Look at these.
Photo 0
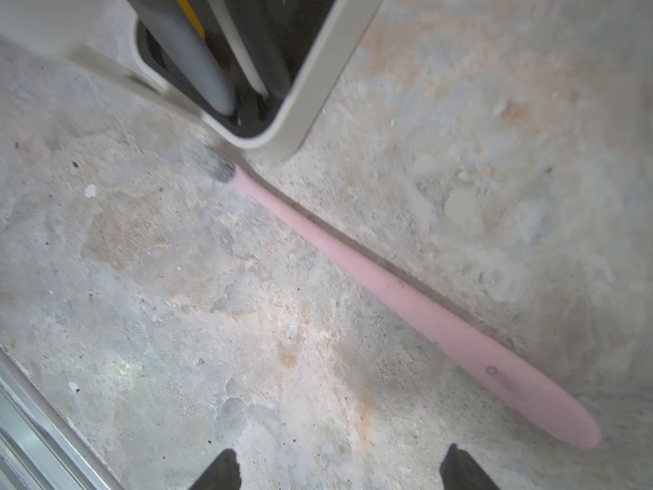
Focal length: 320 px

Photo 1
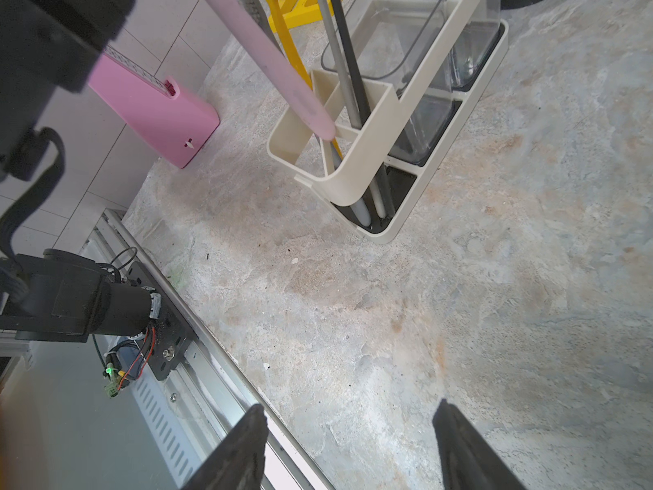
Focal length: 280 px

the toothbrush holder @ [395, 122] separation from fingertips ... 17.5 cm.
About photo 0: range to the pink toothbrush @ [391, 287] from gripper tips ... 6.3 cm.
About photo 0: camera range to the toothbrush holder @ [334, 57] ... 11.9 cm.
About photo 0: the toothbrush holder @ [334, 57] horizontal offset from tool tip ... 0.4 cm to the left.
